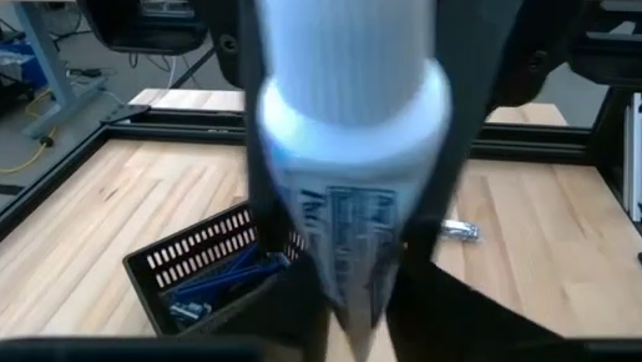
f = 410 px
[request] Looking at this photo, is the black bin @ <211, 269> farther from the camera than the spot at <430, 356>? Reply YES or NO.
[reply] YES
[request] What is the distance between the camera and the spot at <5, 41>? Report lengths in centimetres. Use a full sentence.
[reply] The spot at <5, 41> appears at a camera distance of 273.2 cm.
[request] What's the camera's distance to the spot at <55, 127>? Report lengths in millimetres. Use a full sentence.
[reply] The z-distance from the camera to the spot at <55, 127> is 2470 mm.
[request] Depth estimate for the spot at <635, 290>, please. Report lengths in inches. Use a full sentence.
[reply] From where the picture was taken, the spot at <635, 290> is about 15.0 in away.
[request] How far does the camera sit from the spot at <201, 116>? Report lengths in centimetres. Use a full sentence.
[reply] The spot at <201, 116> is at a depth of 65.8 cm.
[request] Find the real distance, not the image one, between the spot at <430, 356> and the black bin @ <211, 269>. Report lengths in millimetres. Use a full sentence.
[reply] The spot at <430, 356> and the black bin @ <211, 269> sit about 373 mm from each other.
